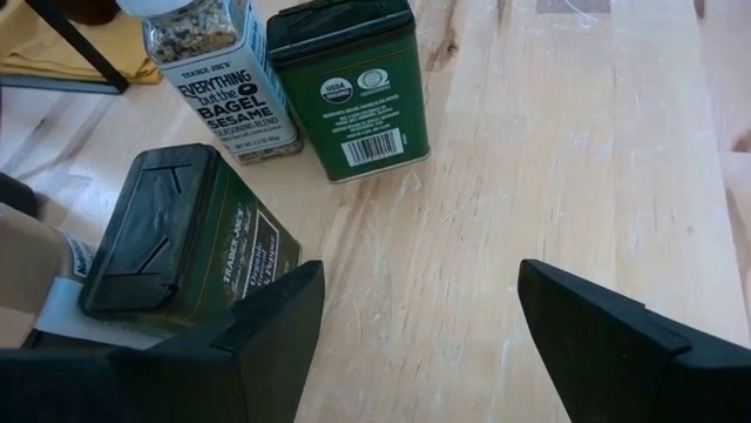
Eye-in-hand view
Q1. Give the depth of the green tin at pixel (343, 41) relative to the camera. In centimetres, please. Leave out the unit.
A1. 14.1

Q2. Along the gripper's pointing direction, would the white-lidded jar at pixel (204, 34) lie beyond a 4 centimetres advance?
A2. Yes.

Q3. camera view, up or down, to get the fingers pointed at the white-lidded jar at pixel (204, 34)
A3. up

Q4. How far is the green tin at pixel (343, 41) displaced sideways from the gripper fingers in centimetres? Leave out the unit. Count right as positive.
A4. -2.4

